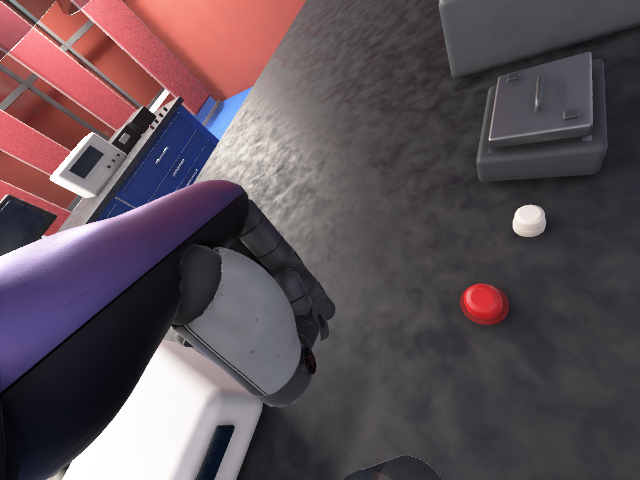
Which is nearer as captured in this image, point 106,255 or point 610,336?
point 106,255

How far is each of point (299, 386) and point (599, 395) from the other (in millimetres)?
406

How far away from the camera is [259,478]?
48.8cm

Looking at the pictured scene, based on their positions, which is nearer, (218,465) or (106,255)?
(106,255)

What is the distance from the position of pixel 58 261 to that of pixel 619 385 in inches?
20.75

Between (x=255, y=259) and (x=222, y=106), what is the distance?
5.903 m

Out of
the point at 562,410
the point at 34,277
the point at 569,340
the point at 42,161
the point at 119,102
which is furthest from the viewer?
the point at 119,102

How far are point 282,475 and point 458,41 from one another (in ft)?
3.269

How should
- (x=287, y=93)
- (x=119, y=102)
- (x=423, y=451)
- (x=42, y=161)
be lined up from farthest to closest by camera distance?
(x=119, y=102) → (x=42, y=161) → (x=287, y=93) → (x=423, y=451)

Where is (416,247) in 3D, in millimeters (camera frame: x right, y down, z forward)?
(200, 16, 541)

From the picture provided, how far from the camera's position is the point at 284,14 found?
11.381ft

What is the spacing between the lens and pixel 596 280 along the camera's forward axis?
37.1 centimetres

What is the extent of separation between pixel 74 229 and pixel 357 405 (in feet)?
1.616

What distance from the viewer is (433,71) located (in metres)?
0.783

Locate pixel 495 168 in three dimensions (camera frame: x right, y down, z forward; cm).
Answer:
(32.4, -13.2, 48.2)

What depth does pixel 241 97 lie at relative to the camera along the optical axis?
15.734 ft

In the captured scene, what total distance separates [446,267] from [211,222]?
0.460m

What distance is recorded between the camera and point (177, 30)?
13.908 feet

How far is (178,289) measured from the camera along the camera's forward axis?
107 millimetres

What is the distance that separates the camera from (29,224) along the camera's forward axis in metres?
2.355

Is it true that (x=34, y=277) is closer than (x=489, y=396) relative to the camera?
Yes

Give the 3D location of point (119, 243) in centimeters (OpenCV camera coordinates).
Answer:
(-7.2, 0.1, 9.4)

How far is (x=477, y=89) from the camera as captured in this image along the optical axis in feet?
2.157
